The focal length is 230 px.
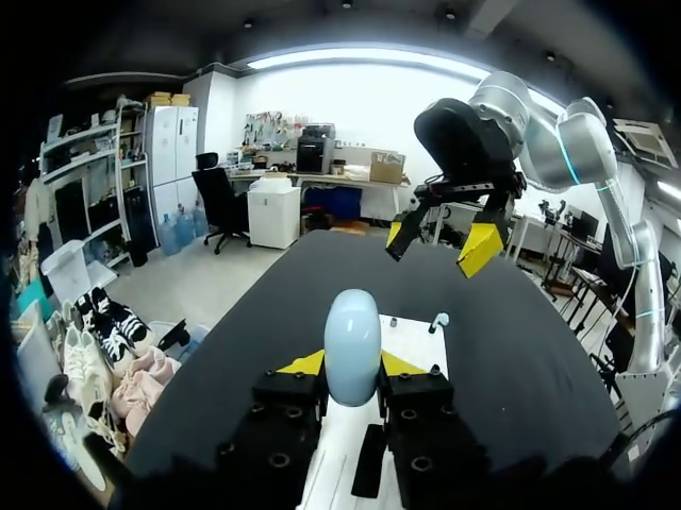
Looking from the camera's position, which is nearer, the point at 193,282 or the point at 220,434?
the point at 220,434

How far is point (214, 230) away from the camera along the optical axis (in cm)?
251.2

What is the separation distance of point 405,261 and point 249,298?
36.6cm

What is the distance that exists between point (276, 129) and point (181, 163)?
147.9 centimetres

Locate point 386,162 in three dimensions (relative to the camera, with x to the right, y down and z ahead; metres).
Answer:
(0.326, -1.125, 2.190)

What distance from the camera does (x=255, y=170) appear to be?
2754mm

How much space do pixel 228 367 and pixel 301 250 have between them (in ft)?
1.197

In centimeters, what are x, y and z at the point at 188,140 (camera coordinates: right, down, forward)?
(-236.4, -179.8, 212.9)

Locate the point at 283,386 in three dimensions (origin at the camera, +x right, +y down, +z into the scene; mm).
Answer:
(-26, 43, 70)

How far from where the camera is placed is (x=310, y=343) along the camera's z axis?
29.0cm

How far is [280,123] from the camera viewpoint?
2655 mm

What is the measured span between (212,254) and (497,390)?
2.623m

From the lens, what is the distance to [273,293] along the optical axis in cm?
38.3

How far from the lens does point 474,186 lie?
0.610ft

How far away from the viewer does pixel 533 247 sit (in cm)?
272.8

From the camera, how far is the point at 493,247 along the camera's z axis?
138mm

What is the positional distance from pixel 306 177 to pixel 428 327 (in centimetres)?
253.8

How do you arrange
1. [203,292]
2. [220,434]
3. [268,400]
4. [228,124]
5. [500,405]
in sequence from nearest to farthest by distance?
1. [268,400]
2. [220,434]
3. [500,405]
4. [203,292]
5. [228,124]

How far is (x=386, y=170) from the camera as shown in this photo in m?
2.234

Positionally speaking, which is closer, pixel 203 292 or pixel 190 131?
pixel 203 292

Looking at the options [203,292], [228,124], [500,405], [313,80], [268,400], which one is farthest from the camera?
[228,124]

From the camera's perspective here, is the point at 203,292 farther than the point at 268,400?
Yes

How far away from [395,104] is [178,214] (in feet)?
10.078
